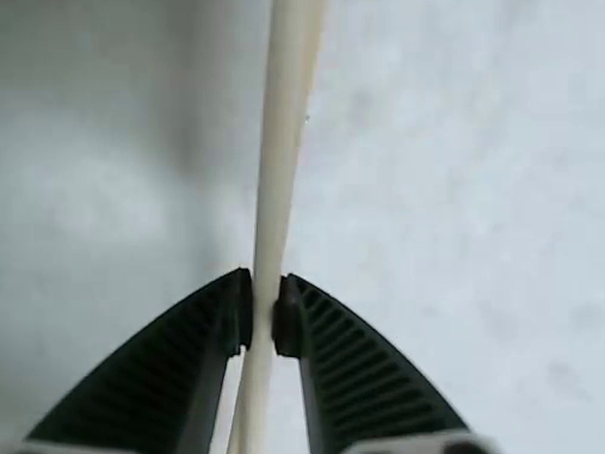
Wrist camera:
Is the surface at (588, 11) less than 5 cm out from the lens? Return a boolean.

False

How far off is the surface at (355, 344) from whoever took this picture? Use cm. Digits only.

10.7

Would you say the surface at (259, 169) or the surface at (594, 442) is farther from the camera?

surface at (594, 442)

